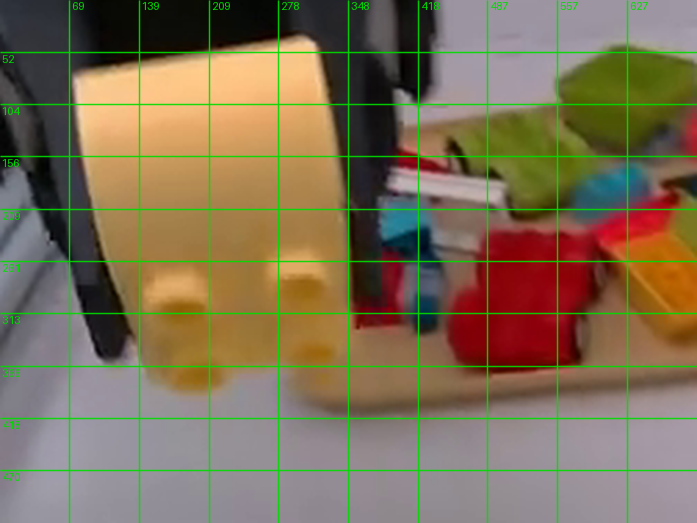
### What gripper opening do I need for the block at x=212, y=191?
30 millimetres

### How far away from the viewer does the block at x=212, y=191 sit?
134 millimetres

